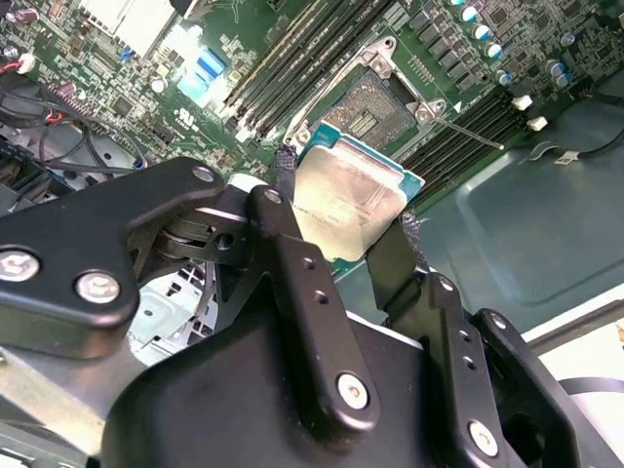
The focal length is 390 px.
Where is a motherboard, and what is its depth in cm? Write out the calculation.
Position in the image: (439, 83)
Edges: (67, 104), (569, 104)
Span in pixels = 569 - 67 = 502 px
True span ~ 35.3 cm
Distance = focal length * true span / span in pixels = 390 * 35.3 / 502 = 27.4 cm
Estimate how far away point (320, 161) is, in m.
0.14
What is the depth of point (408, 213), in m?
0.15
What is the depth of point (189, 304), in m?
0.28
